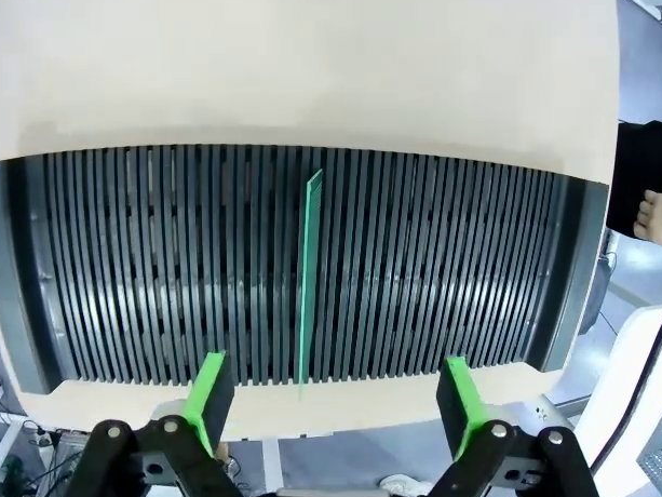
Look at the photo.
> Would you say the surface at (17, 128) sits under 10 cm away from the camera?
Nope
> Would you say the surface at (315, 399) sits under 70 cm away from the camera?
Yep
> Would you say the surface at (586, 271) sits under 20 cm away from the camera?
Nope
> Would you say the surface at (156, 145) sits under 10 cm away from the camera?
Nope
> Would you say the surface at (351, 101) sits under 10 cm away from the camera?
Nope
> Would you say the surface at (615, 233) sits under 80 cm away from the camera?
Nope
